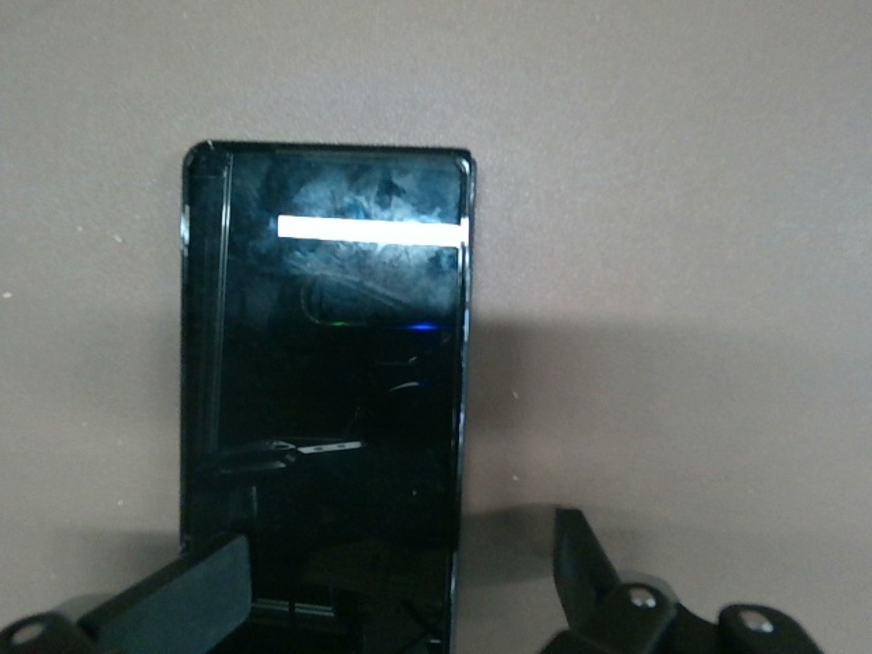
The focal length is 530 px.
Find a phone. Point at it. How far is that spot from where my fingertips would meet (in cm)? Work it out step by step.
Where the fingertips would meet: at (404, 521), depth ≈ 16.4 cm
Phone: at (329, 252), depth ≈ 12.7 cm
Ahead = object depth − fingertip depth = 12.7 − 16.4 = -3.7 cm
Right of the fingertips ≈ -1.6 cm
Down from the fingertips ≈ -7.8 cm
Straight-line distance = √(ahead² + right² + down²) = √((-3.7)² + (-1.6)² + (-7.8)²) = 8.8 cm
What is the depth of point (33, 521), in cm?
14.1
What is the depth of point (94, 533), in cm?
14.2
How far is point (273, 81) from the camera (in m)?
0.133
